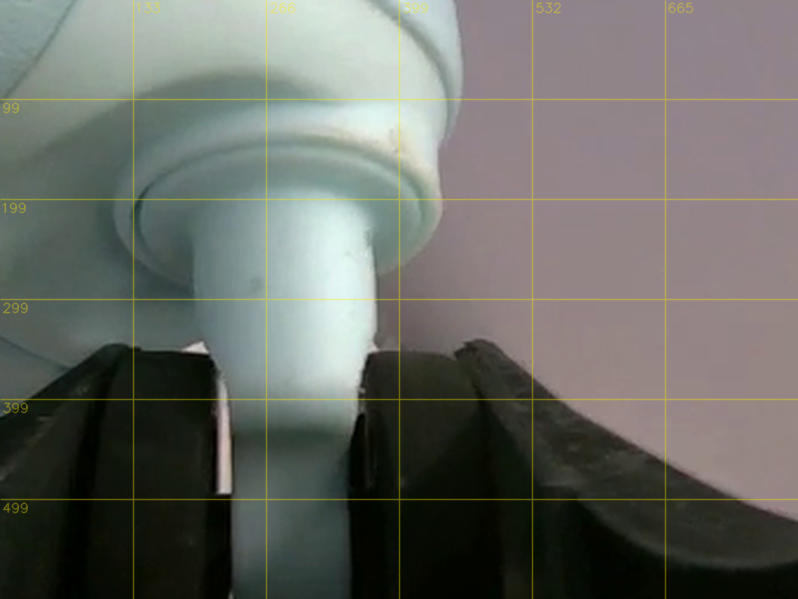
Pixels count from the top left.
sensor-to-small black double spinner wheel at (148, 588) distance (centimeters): 9.8
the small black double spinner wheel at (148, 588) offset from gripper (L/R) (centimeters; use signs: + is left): 1.6
